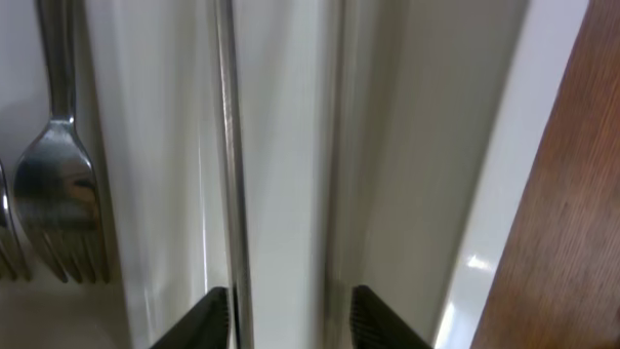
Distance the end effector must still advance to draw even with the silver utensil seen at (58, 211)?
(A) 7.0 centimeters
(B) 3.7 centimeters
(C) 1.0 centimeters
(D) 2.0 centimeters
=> B
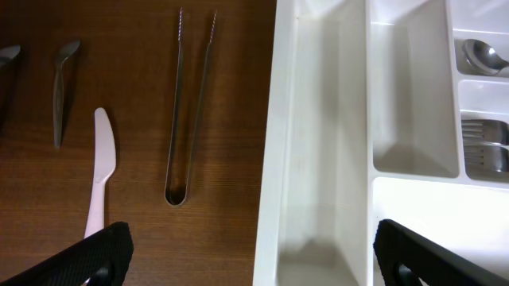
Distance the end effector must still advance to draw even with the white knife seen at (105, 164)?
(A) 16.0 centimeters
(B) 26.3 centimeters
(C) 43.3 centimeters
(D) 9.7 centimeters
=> A
